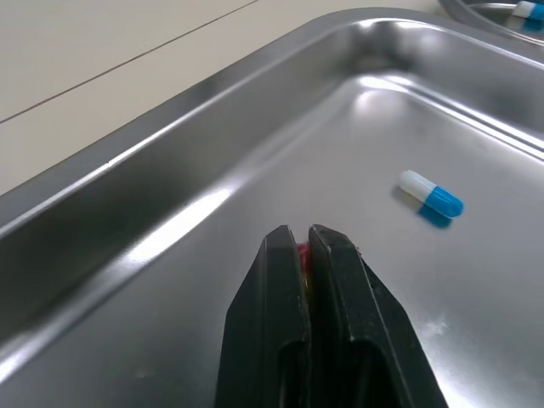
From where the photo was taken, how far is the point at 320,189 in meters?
0.116

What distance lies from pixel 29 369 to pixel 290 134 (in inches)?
4.02

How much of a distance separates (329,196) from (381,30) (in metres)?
0.083

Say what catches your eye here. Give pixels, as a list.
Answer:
- red-yellow capsule (303, 254)

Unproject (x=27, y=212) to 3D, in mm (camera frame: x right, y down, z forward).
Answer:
(-57, 2, 76)

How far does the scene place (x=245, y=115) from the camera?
0.110 metres

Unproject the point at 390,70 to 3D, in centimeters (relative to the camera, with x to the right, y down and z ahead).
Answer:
(5.2, -5.9, 15.0)

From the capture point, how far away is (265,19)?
7.26 inches

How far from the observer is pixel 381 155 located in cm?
12.7

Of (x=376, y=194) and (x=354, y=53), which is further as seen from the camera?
(x=354, y=53)

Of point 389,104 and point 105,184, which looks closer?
point 105,184

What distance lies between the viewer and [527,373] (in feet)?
0.270

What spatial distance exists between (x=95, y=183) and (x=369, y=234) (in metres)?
0.080

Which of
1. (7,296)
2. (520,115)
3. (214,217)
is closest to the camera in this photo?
(7,296)

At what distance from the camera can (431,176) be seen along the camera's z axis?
0.121 metres

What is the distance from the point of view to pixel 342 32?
13.7 centimetres

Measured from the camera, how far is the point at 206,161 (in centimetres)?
10.3

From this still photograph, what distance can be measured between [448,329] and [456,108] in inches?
3.85
